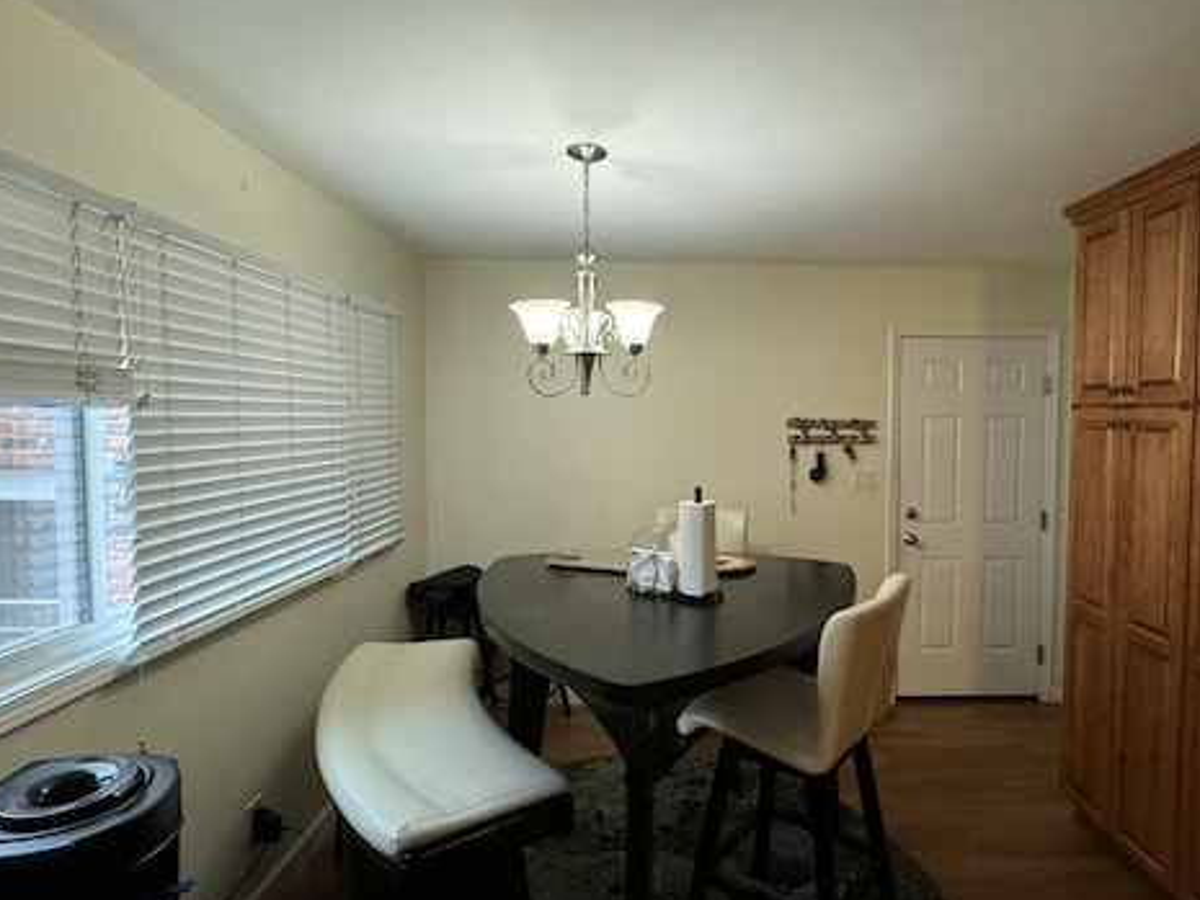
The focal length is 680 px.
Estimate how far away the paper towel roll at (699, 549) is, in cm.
195.8
